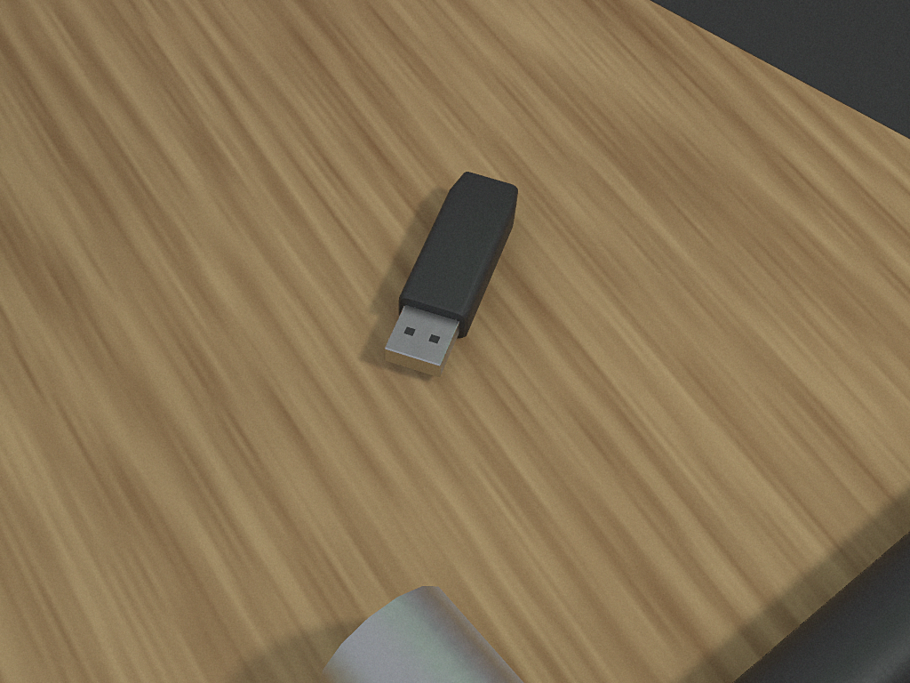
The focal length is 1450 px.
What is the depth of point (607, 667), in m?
0.259
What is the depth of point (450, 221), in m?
0.307
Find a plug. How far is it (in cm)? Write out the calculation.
Position in the image: (451, 272)
Opposite edges: (417, 258), (486, 288)
Span in pixels = sqrt((486 - 417)**2 + (288 - 258)**2) = 75 px
Real span ~ 1.6 cm
Depth = focal length * real span / span in pixels = 1450 * 1.6 / 75 = 30.9 cm
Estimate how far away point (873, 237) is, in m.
0.322
